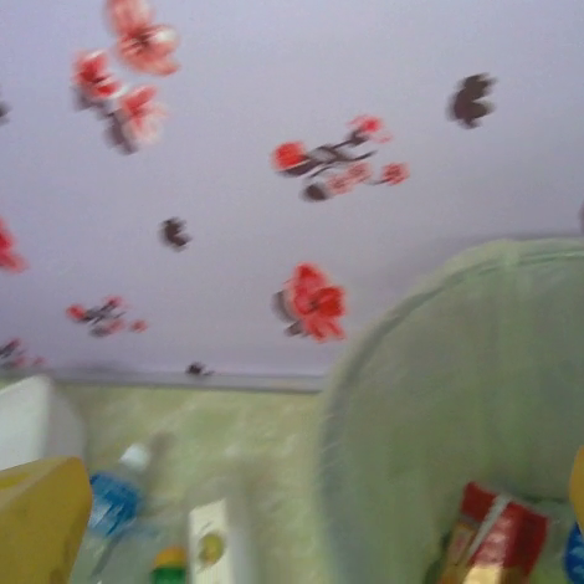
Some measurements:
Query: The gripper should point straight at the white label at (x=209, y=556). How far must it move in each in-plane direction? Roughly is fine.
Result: left by 98 millimetres and down by 317 millimetres
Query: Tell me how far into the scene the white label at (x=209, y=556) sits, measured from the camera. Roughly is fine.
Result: 419 millimetres
